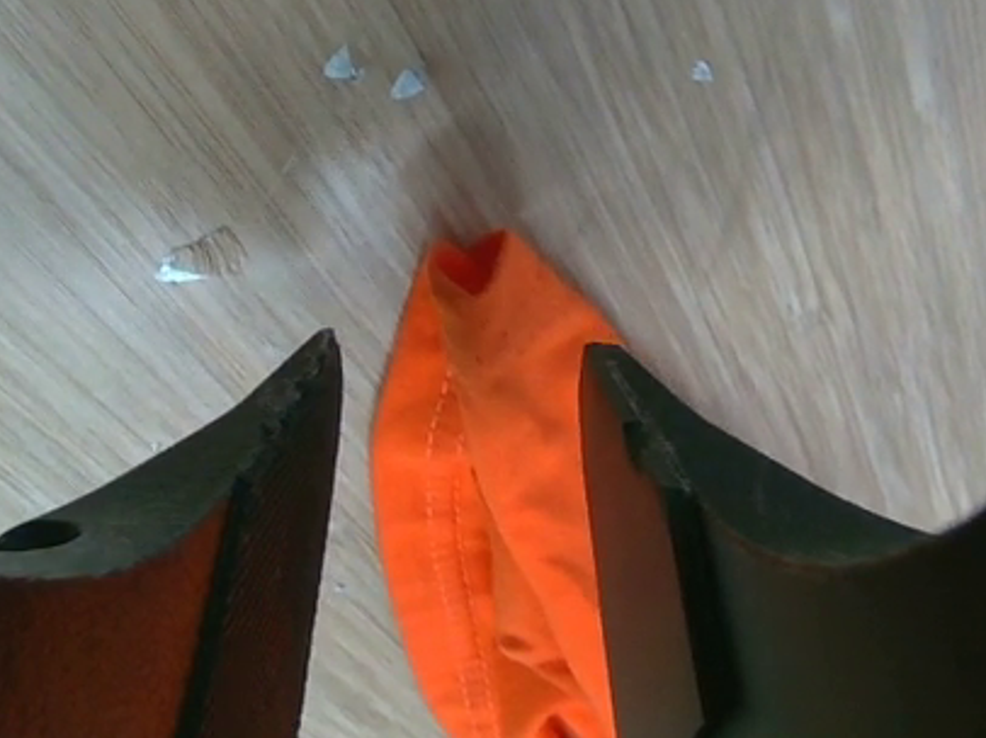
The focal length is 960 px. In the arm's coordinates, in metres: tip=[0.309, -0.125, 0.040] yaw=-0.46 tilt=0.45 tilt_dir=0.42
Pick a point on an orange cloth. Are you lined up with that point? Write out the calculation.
Orange cloth: at (477, 452)
Spot straight below the gripper: (432, 298)
Gap right in the image ≈ 0.005 m
Gap up in the image ≈ -0.029 m
Image right, in the arm's axes = (cos(yaw), sin(yaw)) = (cos(-0.46), sin(-0.46)) = (0.896, -0.444)
Image up, in the arm's axes = (-sin(yaw), cos(yaw)) = (0.444, 0.896)
Move = gap right × image right + gap up × image up = 0.005 × (0.896, -0.444) + (-0.029) × (0.444, 0.896) = (-0.008, -0.028) m
Target = tip + move = (0.309, -0.125) + (-0.008, -0.028) = (0.301, -0.153) m
Length of the move = √((-0.008)² + (-0.028)²) = 0.029 m
Lined up (within 0.02 m)? 0.029 ≥ 0.02, so no
